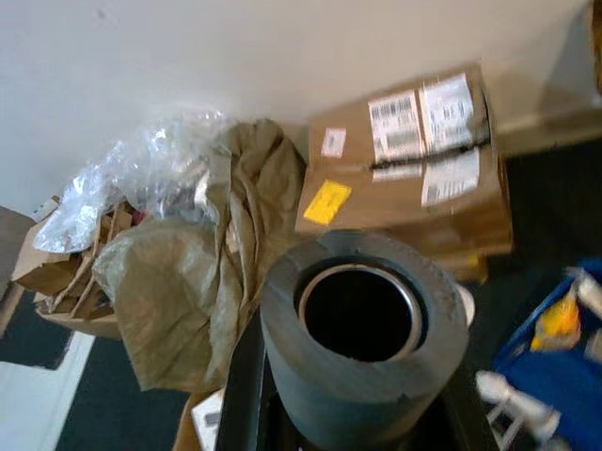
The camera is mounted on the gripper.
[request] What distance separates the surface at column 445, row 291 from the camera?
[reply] ~6.0 cm
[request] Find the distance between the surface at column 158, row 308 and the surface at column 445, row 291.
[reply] ~75.8 cm
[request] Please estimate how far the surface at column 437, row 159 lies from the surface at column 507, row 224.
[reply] ~17.1 cm
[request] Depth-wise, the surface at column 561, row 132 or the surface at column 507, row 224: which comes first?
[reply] the surface at column 507, row 224
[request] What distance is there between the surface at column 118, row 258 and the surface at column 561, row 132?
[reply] ~96.9 cm
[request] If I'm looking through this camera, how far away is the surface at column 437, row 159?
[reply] ~72.7 cm
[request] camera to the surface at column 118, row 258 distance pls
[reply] ~76.4 cm
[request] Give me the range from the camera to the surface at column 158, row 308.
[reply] ~73.7 cm
